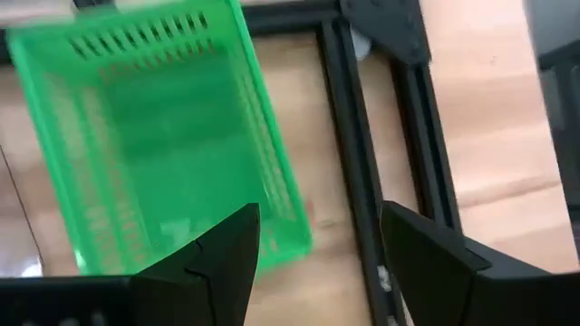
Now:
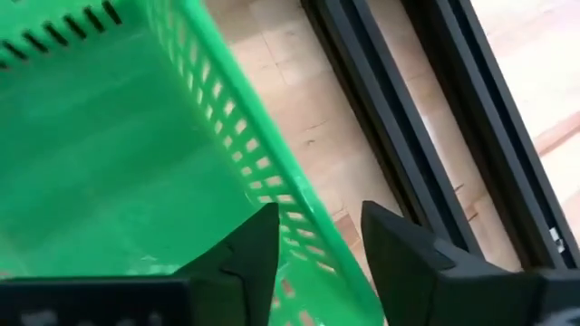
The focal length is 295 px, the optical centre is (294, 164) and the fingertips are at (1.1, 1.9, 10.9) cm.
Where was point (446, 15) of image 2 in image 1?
[412, 90]
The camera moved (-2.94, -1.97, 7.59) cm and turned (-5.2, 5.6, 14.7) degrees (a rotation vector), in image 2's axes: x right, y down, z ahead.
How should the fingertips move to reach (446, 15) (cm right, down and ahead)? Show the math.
Same point in image 1: (412, 90)
Lens distortion: small
Corrected for the turn = (412, 90) rotated by (5.2, -5.6, -14.7) degrees = (357, 40)
Disparity in x = 357 − 446 = -89 px
Pixels from centre = 357 − 294 = 63 px
Depth = (focal length × move right − pixels from centre × move ahead) ÷ disparity = (295 × (-2.94) − 63 × 7.59) ÷ (-89) = (-867.3 − 478.17) ÷ (-89) = -1345.47 ÷ (-89) = 15.1 cm
Right of the camera = (x − centre x) × depth ÷ focal length = (446 − 294) × 15.1 ÷ 295 = 7.8 cm
Down from the camera = (y − centre y) × depth ÷ focal length = (15 − 164) × 15.1 ÷ 295 = -7.6 cm
From the fingertips = (right, down, depth) − fingertips = (7.8, -7.6, 15.1) − (1.1, 1.9, 10.9) = (6.7, -9.5, 4.2) cm
If I closed now, would that point be between the fingertips? no
